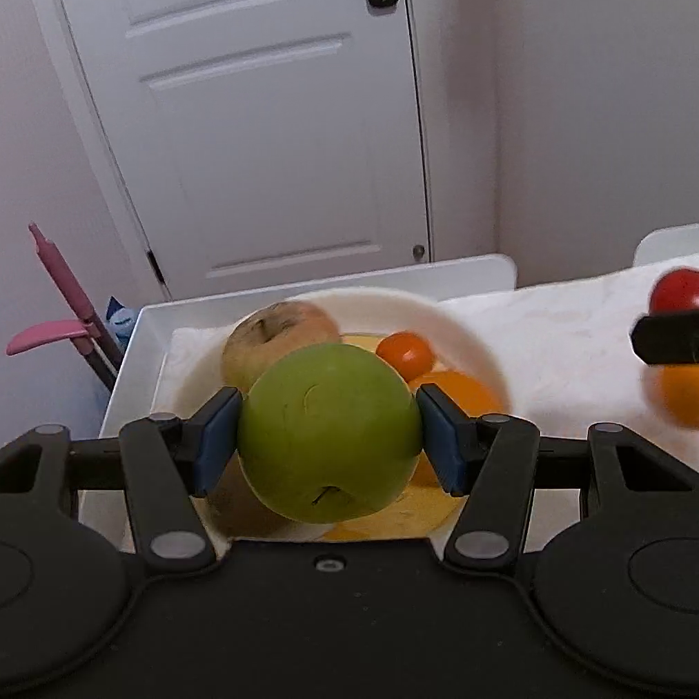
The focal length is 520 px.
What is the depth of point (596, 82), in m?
0.646
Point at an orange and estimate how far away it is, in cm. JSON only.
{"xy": [695, 395], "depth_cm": 23.2}
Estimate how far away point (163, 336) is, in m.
0.363
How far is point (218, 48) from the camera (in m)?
1.037
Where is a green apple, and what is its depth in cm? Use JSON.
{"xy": [331, 423], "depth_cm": 12.2}
